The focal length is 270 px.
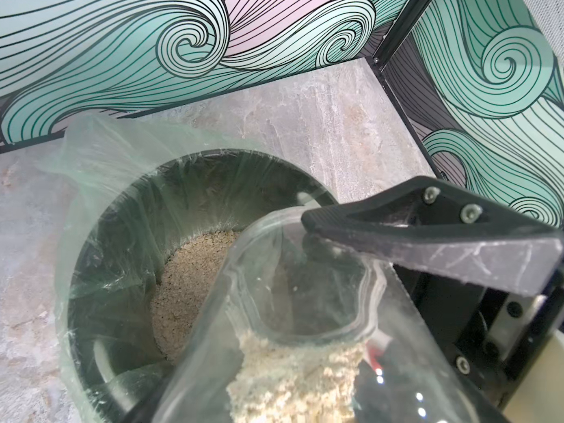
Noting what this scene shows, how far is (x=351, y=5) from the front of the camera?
0.522 metres

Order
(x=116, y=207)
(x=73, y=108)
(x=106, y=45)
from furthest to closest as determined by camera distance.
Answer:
(x=73, y=108), (x=106, y=45), (x=116, y=207)

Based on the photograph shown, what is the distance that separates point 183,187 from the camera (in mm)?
240

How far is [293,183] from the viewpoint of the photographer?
0.249 m

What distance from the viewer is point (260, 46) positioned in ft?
1.653

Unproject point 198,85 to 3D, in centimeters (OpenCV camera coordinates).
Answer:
(-14.4, -20.8, 51.2)

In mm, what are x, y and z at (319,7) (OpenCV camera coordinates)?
(70, -337, 494)

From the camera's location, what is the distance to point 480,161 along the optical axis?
1.937ft

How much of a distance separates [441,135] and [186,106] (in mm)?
575

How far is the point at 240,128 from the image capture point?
0.518 meters

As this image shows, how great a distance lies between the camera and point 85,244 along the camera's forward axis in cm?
17.6

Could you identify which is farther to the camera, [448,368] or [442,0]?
[442,0]

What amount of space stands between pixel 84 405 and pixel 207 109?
447 mm

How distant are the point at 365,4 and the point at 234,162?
49.6 cm

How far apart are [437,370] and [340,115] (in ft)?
1.900

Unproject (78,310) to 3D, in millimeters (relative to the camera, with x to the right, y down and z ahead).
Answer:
(-116, 54, 167)

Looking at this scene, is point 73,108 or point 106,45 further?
point 73,108

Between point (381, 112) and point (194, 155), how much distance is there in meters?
0.534

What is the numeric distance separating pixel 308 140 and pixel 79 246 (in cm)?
43.8

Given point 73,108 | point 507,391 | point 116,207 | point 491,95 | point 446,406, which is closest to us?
point 446,406

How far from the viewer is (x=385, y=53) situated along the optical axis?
66.7cm

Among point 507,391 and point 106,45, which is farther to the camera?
point 106,45

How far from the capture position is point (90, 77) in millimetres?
413
